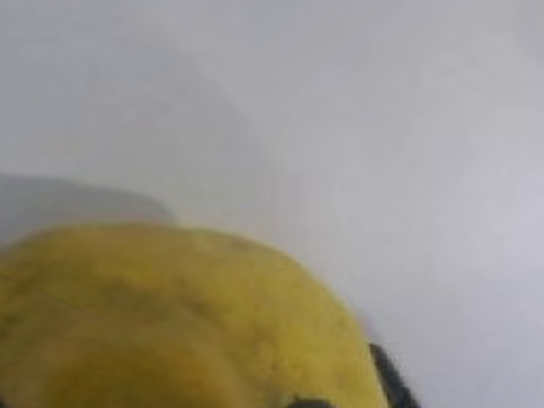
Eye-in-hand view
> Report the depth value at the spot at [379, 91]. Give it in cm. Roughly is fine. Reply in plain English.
About 19 centimeters from the camera.
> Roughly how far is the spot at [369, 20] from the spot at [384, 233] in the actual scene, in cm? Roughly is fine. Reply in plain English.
Approximately 4 centimeters.
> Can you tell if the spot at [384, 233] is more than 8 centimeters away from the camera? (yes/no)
Yes.
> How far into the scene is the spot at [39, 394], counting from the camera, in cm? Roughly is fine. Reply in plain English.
Looks like 10 centimeters.
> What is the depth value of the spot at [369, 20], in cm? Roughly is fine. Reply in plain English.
The spot at [369, 20] sits about 19 centimeters away.
